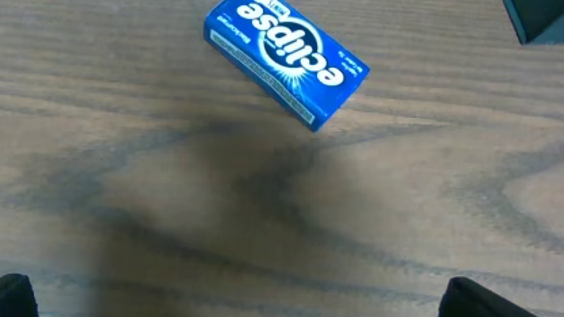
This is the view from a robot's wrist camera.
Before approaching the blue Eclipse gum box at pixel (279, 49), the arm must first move 2.2cm to the right and 2.1cm up.
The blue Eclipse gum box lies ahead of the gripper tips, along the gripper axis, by 13.7cm.
